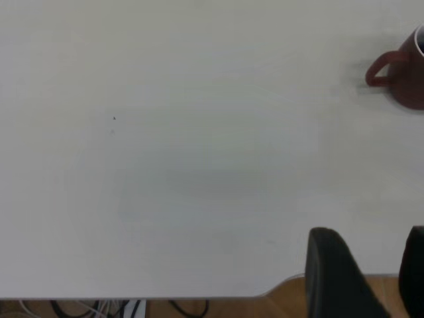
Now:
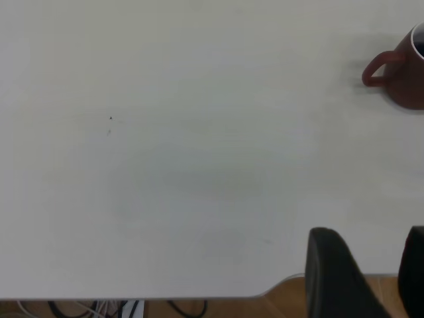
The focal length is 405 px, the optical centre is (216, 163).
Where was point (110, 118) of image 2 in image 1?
[113, 117]
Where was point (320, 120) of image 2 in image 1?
[323, 120]
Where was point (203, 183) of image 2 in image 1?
[204, 182]
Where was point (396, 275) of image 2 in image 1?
[397, 275]
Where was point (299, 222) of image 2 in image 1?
[300, 223]
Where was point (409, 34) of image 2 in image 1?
[412, 34]
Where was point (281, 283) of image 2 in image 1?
[282, 283]
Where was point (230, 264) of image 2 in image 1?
[231, 264]
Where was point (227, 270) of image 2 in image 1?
[228, 270]
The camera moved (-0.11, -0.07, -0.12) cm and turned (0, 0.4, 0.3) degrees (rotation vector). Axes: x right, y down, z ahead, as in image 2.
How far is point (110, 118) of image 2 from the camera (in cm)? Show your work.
In image 1: (113, 117)
Lens distortion: small
Corrected for the turn = (113, 117) rotated by (0, -0.4, -0.3) degrees = (110, 117)
Disparity in y = 117 − 118 = -1 px, too small to triangulate
Depth ≈ 56.5 cm
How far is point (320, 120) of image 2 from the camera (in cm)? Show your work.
In image 1: (323, 120)
Lens distortion: small
Corrected for the turn = (323, 120) rotated by (0, -0.4, -0.3) degrees = (320, 120)
Disparity in x = 320 − 320 = 0 px, too small to triangulate
Depth ≈ 55.9 cm
